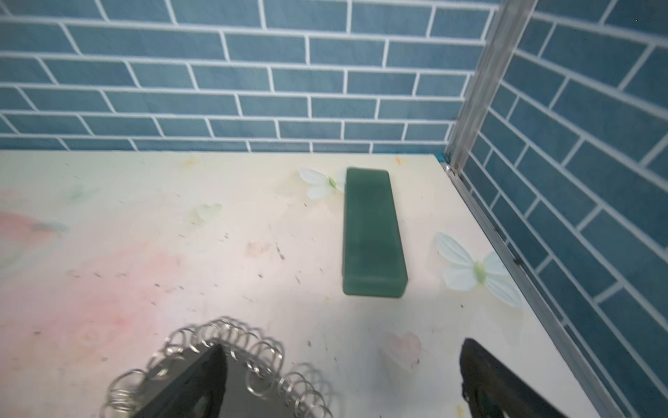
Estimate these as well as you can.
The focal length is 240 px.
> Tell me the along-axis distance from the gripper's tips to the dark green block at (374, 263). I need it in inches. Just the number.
5.8
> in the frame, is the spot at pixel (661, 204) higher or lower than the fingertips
Higher.
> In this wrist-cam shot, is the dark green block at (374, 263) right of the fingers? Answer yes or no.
Yes.
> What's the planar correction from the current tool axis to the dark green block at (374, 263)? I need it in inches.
right by 1.6, down by 2.7
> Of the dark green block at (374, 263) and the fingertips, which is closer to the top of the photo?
The dark green block at (374, 263).
